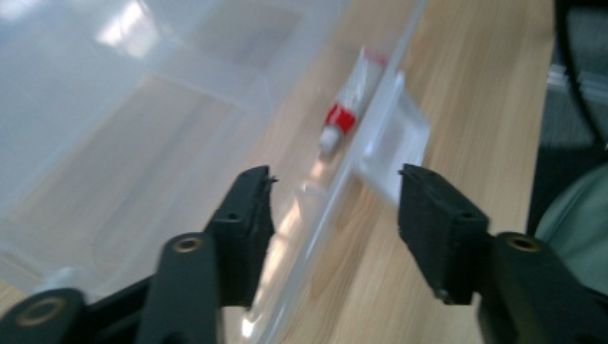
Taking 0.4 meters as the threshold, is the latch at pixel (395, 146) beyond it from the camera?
nope

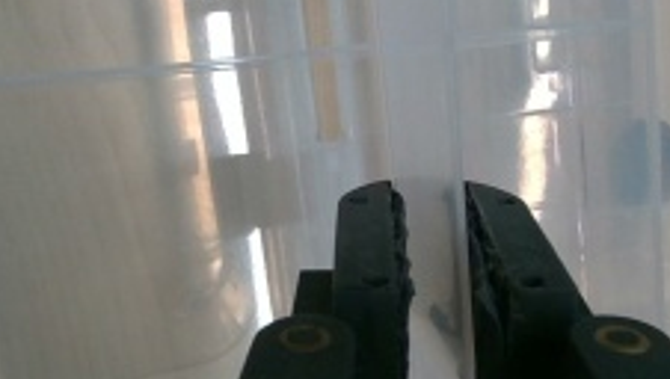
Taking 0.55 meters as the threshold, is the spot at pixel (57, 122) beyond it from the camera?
nope

